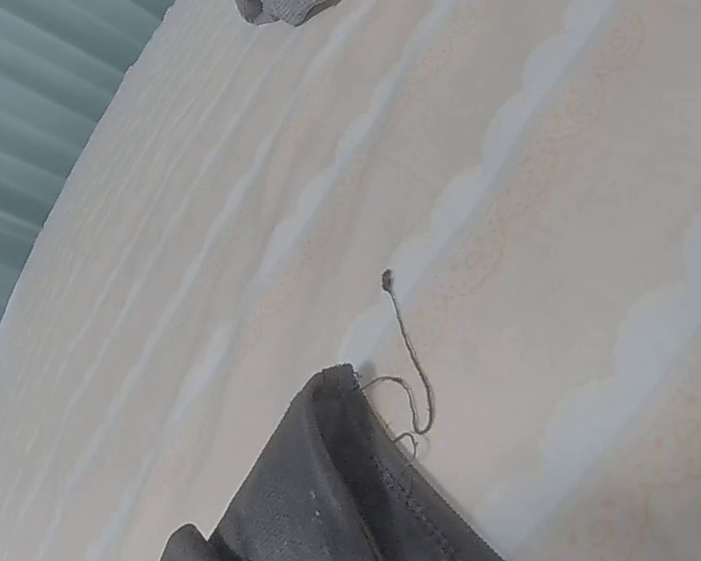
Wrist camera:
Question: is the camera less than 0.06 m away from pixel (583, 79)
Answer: No.

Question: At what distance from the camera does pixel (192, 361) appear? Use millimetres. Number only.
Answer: 234

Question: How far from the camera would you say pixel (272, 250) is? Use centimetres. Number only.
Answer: 22.0

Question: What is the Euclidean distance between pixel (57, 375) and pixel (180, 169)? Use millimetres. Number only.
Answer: 256

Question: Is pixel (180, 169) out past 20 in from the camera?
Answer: No.

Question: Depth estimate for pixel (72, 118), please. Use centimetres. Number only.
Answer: 130.5

